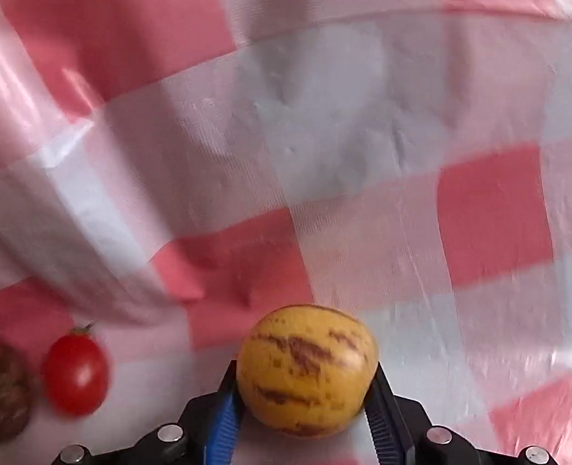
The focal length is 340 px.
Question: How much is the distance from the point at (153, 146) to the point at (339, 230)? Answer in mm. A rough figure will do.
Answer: approximately 70 mm

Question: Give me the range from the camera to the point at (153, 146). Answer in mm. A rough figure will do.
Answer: approximately 92 mm

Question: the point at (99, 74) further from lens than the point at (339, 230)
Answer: no

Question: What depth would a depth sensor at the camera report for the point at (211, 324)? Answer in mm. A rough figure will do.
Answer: approximately 138 mm

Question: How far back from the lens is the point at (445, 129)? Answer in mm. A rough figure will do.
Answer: approximately 102 mm

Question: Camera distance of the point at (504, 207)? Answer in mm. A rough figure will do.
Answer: approximately 120 mm

